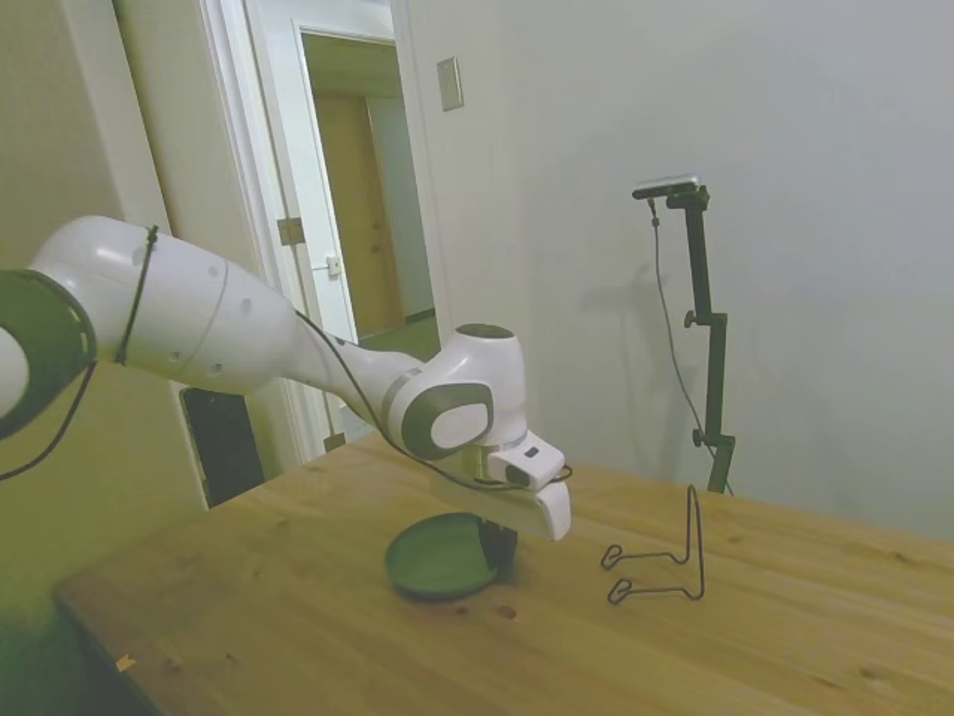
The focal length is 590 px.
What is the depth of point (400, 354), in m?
0.705
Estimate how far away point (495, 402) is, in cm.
65.0
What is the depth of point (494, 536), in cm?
76.3
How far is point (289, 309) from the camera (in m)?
0.509
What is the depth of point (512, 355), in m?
0.657
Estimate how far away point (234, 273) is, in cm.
47.7
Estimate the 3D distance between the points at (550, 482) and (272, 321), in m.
0.369
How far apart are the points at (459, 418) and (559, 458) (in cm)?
14.8
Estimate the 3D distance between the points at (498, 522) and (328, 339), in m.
0.318
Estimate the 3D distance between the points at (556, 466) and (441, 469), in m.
0.169
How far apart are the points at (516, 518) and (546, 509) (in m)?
0.057
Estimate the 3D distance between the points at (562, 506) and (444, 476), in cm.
17.1
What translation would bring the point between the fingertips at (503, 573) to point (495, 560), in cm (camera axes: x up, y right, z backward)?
2.4, -1.1, 1.6
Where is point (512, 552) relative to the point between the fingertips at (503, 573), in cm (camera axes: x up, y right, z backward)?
3.6, 1.1, 2.3
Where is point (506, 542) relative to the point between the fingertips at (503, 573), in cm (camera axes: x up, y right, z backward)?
5.5, 0.2, 3.9
